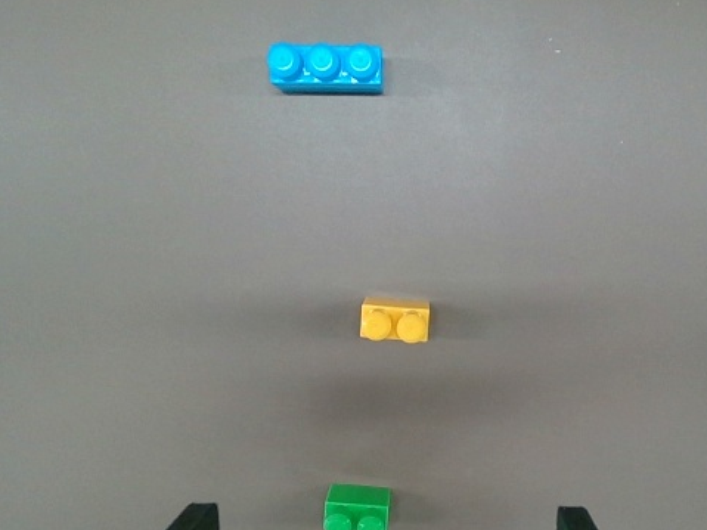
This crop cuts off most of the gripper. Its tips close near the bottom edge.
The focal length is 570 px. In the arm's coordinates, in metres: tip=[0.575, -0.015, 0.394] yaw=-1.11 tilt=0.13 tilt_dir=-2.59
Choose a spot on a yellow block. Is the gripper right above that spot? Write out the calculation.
Yellow block: at (397, 319)
Spot straight below the gripper: (410, 280)
Gap right in the image: about -0.012 m
Gap up in the image: about -0.030 m
Image right, in the arm's axes = (cos(yaw), sin(yaw)) = (cos(-1.11), sin(-1.11)) = (0.445, -0.896)
Image up, in the arm's axes = (-sin(yaw), cos(yaw)) = (0.896, 0.445)
Move = gap right * image right + gap up * image up = -0.012 * (0.445, -0.896) + (-0.030) * (0.896, 0.445) = (-0.032, -0.003) m
New position = tip + move = (0.575, -0.015) + (-0.032, -0.003) = (0.543, -0.018) m
Length of the move = sqrt((-0.032)^2 + (-0.003)^2) = 0.032 m
Lined up (within 0.02 m)? 0.032 >= 0.02, so no
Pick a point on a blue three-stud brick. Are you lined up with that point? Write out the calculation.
Blue three-stud brick: at (301, 68)
Spot straight below the gripper: (410, 280)
Gap right in the image: about -0.087 m
Gap up in the image: about 0.189 m
Image right, in the arm's axes = (cos(yaw), sin(yaw)) = (cos(-1.11), sin(-1.11)) = (0.445, -0.896)
Image up, in the arm's axes = (-sin(yaw), cos(yaw)) = (0.896, 0.445)
Move = gap right * image right + gap up * image up = -0.087 * (0.445, -0.896) + 0.189 * (0.896, 0.445) = (0.131, 0.162) m
New position = tip + move = (0.575, -0.015) + (0.131, 0.162) = (0.706, 0.147) m
Length of the move = sqrt(0.131^2 + 0.162^2) = 0.208 m
Lined up (within 0.02 m)? 0.208 >= 0.02, so no
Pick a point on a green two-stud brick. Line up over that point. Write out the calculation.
Green two-stud brick: at (354, 507)
Spot straight below the gripper: (410, 280)
Gap right in the image: about -0.061 m
Gap up in the image: about -0.220 m
Image right, in the arm's axes = (cos(yaw), sin(yaw)) = (cos(-1.11), sin(-1.11)) = (0.445, -0.896)
Image up, in the arm's axes = (-sin(yaw), cos(yaw)) = (0.896, 0.445)
Move = gap right * image right + gap up * image up = -0.061 * (0.445, -0.896) + (-0.220) * (0.896, 0.445) = (-0.224, -0.043) m
New position = tip + move = (0.575, -0.015) + (-0.224, -0.043) = (0.351, -0.058) m
Length of the move = sqrt((-0.224)^2 + (-0.043)^2) = 0.228 m
Lined up before moving (within 0.02 m)? 0.228 >= 0.02, so no
